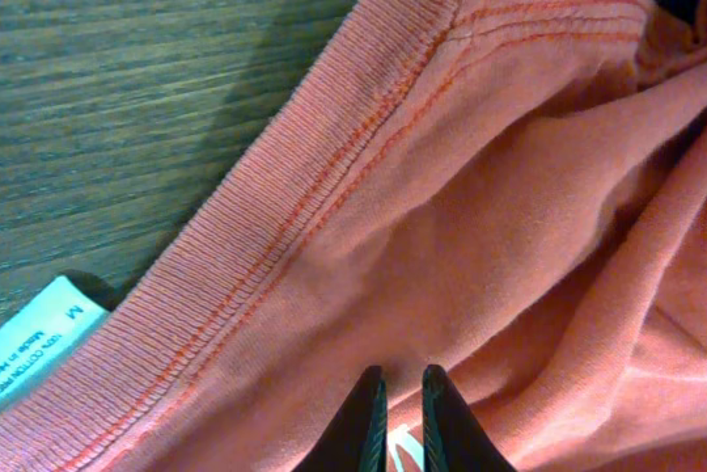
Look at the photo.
<question>If a vertical line swept across the image from left to right, which would it hit last: the pale size label @ <34, 334> or the ribbed collar @ <250, 275>?</question>
<answer>The ribbed collar</answer>
<question>Would pulling the ribbed collar @ <250, 275> toward the pale size label @ <34, 334> mean dragging it to the left in the image?</question>
<answer>Yes</answer>
